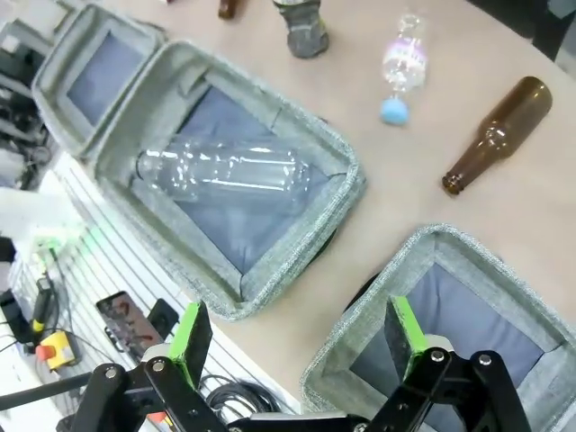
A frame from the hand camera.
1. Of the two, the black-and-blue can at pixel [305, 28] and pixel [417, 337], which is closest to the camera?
pixel [417, 337]
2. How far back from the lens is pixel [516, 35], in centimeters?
33.9
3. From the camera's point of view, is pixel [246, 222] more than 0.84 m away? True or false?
false
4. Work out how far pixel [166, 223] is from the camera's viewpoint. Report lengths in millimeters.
425
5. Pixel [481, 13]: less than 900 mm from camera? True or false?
true
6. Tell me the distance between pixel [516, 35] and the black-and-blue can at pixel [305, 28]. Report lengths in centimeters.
31.6
